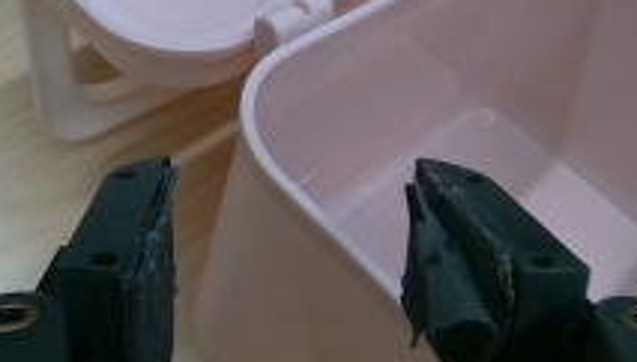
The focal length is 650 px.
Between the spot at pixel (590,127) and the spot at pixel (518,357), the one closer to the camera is the spot at pixel (518,357).
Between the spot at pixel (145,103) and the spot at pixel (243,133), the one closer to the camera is the spot at pixel (243,133).
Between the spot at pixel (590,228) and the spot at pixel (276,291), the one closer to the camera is the spot at pixel (276,291).
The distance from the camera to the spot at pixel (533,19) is 11.3 inches.
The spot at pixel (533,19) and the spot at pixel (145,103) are 6.7 inches apart.
